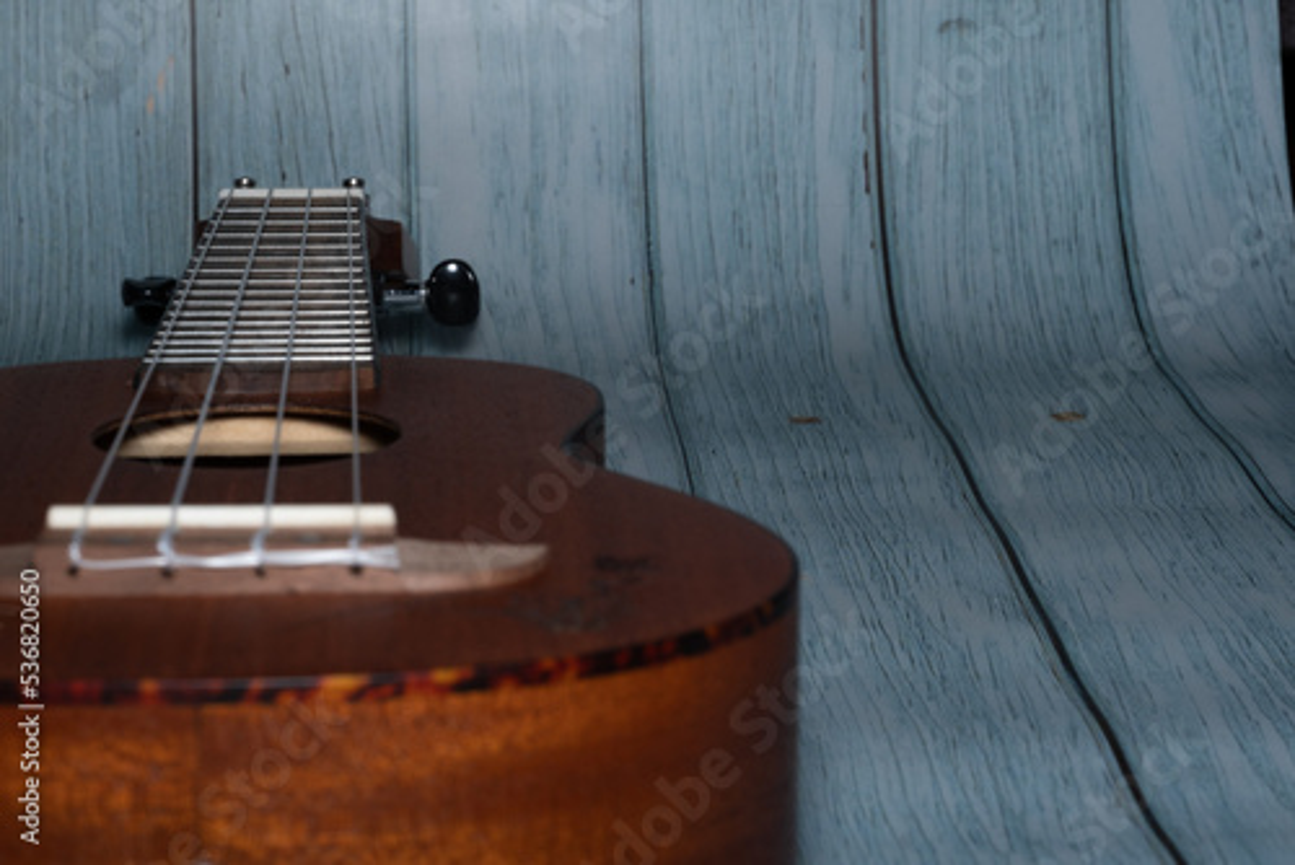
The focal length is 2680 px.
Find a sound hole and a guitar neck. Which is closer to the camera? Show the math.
Sound hole: at (249, 438), depth ≈ 53.3 cm
Guitar neck: at (275, 291), depth ≈ 58.8 cm
Depths: 53.3 < 58.8
Answer: sound hole
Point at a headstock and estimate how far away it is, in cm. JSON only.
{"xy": [384, 278], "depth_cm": 66.9}
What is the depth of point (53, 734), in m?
0.393
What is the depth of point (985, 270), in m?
0.775
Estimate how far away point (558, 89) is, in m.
0.781
